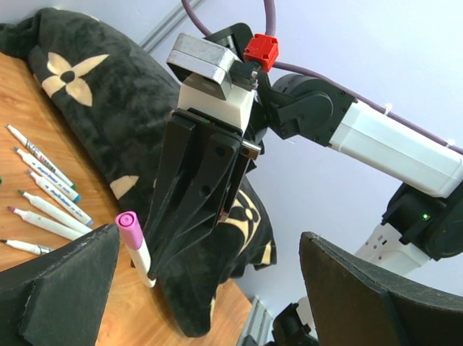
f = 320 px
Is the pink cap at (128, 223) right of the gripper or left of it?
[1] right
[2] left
2
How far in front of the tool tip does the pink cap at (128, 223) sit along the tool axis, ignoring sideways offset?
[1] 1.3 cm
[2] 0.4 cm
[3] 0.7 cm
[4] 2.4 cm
4
